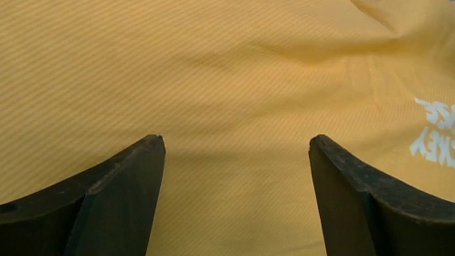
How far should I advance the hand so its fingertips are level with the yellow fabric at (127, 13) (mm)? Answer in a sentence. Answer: Counting only the direction the gripper points, the yellow fabric at (127, 13) is ahead of the jaw tips by 59 millimetres.
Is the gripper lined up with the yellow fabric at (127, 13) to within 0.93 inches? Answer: no
